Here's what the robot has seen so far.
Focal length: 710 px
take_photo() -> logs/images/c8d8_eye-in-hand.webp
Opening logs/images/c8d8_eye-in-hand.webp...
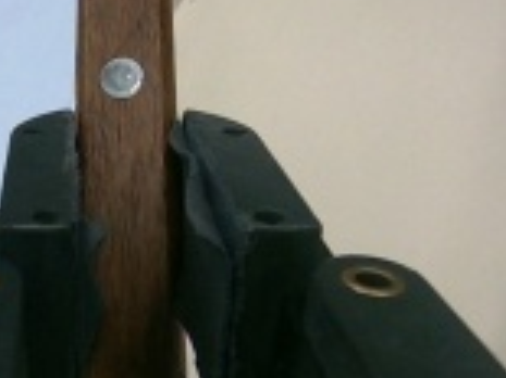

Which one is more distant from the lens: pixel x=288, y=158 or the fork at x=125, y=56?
pixel x=288, y=158
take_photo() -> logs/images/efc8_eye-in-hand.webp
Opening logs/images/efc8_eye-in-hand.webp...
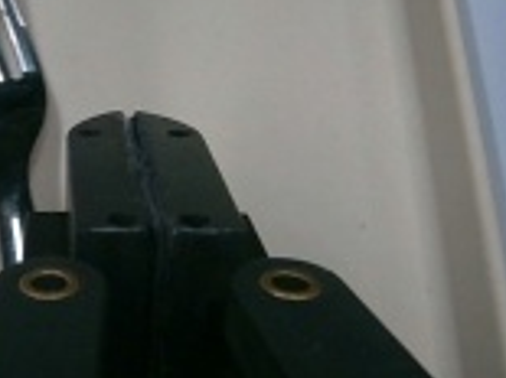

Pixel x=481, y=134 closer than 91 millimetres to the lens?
no
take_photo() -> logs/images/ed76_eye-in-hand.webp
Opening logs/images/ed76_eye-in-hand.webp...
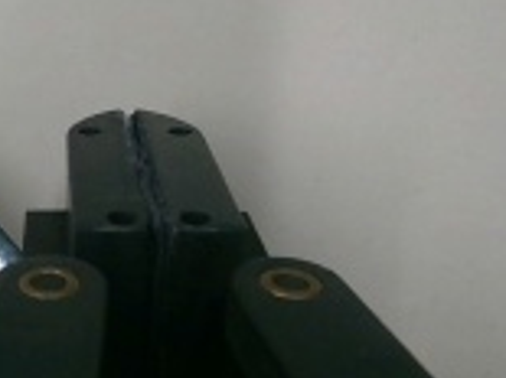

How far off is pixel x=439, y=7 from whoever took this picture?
approximately 117 millimetres
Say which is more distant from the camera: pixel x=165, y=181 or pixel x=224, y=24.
pixel x=224, y=24
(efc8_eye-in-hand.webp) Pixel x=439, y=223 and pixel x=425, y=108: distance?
approximately 23 millimetres
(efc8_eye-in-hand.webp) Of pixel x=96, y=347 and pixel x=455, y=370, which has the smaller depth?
pixel x=96, y=347
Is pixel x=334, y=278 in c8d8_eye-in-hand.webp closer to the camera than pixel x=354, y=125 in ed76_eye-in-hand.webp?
yes
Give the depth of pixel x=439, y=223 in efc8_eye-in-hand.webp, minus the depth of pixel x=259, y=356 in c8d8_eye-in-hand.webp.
55 millimetres
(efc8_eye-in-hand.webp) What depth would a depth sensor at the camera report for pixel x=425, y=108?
approximately 146 millimetres
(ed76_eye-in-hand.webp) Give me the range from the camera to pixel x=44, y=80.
approximately 116 millimetres
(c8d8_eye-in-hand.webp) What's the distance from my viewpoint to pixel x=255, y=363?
approximately 83 millimetres
